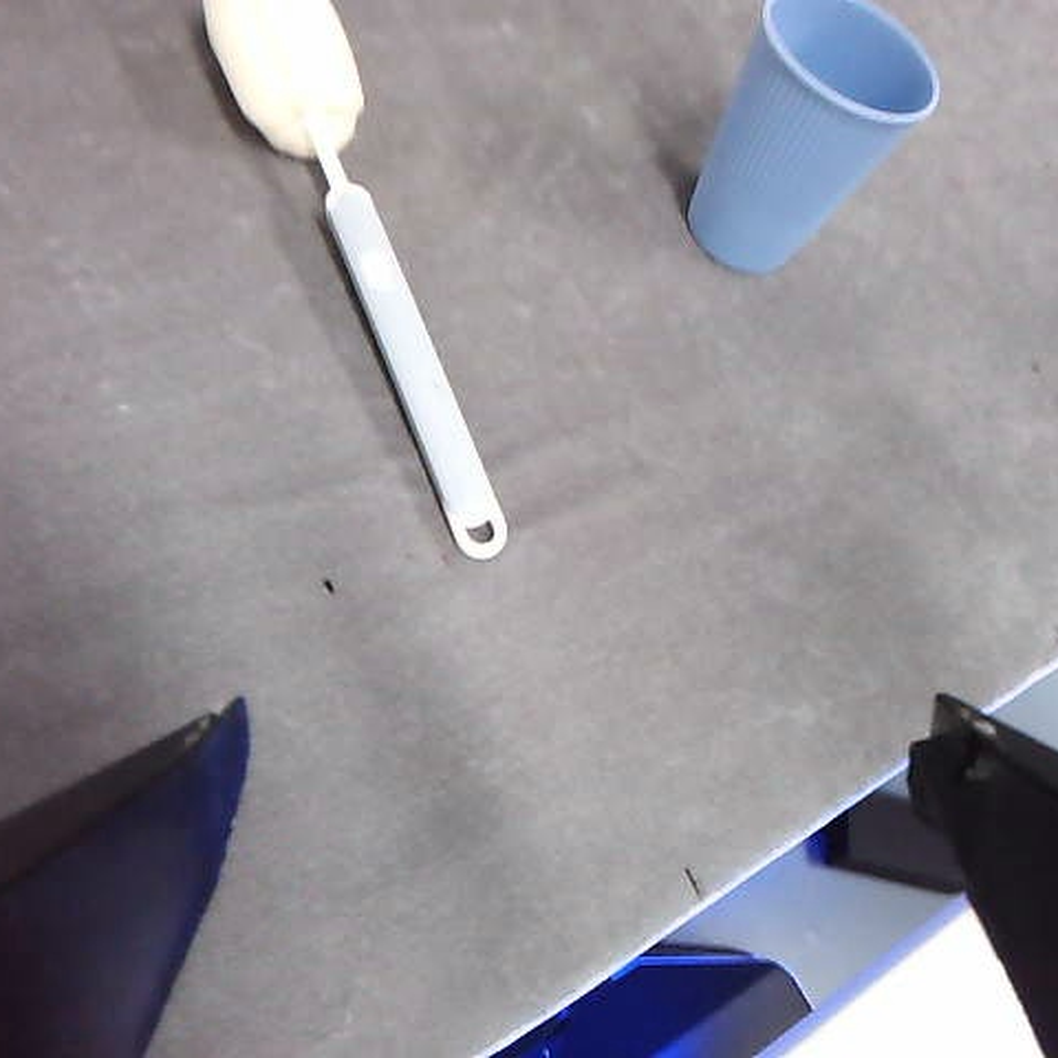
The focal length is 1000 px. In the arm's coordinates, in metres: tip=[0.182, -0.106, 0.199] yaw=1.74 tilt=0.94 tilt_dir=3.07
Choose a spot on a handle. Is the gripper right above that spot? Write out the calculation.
Handle: pixel (424, 386)
Going straight down, the gripper lands at: (388, 955)
Gap right in the image: about -0.008 m, ignoring height (the point only appears right of the landing spot because of the viewpoint)
Gap up in the image: about 0.194 m
Image right, in the arm's axes = (cos(yaw), sin(yaw)) = (cos(1.74), sin(1.74)) = (-0.168, 0.986)
Image up, in the arm's axes = (-sin(yaw), cos(yaw)) = (-0.986, -0.168)
Move = gap right * image right + gap up * image up = -0.008 * (-0.168, 0.986) + 0.194 * (-0.986, -0.168) = (-0.190, -0.040) m
Target = tip + move = (0.182, -0.106) + (-0.190, -0.040) = (-0.008, -0.146) m
Distance to move = sqrt((-0.190)^2 + (-0.040)^2) = 0.194 m
Lined up (within 0.02 m)? 0.194 >= 0.02, so no
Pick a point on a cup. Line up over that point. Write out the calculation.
Cup: pixel (869, 87)
Going straight down, the gripper lands at: (388, 955)
Gap right in the image: about 0.173 m
Gap up in the image: about 0.368 m
Image right, in the arm's axes = (cos(yaw), sin(yaw)) = (cos(1.74), sin(1.74)) = (-0.168, 0.986)
Image up, in the arm's axes = (-sin(yaw), cos(yaw)) = (-0.986, -0.168)
Move = gap right * image right + gap up * image up = 0.173 * (-0.168, 0.986) + 0.368 * (-0.986, -0.168) = (-0.392, 0.109) m
Target = tip + move = (0.182, -0.106) + (-0.392, 0.109) = (-0.210, 0.003) m
Distance to move = sqrt((-0.392)^2 + 0.109^2) = 0.407 m
Lined up before moving (within 0.02 m)? 0.407 >= 0.02, so no
